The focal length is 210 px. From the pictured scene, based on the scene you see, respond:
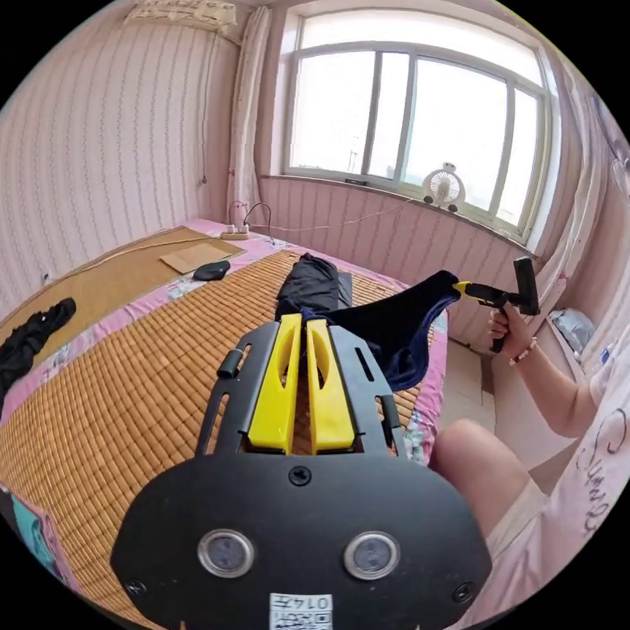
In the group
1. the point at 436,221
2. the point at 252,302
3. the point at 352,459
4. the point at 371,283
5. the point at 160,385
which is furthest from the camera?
the point at 436,221

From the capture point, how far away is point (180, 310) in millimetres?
651

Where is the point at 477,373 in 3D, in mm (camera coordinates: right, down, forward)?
(1325, 468, 1325)

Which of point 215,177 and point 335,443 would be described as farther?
point 215,177

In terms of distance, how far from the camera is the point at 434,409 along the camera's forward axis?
1.550ft

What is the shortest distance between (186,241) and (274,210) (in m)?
0.97

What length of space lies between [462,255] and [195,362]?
5.523ft

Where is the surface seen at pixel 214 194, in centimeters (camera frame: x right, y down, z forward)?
(-100.6, -121.4, 171.3)

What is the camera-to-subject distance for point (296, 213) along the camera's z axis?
1.75m

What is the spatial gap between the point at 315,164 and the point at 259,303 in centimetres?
164.5

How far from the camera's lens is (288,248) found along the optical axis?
3.923ft

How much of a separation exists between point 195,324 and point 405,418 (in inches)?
26.79

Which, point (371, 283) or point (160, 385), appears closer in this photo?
point (160, 385)

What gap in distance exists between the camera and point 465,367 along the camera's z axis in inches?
54.07

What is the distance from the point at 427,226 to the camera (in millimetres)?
1281

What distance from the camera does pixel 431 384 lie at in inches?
21.08

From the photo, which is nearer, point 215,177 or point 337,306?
point 337,306

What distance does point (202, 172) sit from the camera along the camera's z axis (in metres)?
1.48

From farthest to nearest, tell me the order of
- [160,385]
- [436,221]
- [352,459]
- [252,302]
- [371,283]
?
[436,221] > [371,283] > [252,302] > [160,385] > [352,459]

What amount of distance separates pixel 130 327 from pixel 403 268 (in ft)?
5.68

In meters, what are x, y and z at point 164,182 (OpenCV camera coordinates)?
(-1.263, -1.122, 1.224)

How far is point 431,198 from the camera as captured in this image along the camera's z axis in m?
1.17

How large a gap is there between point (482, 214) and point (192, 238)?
6.969 feet
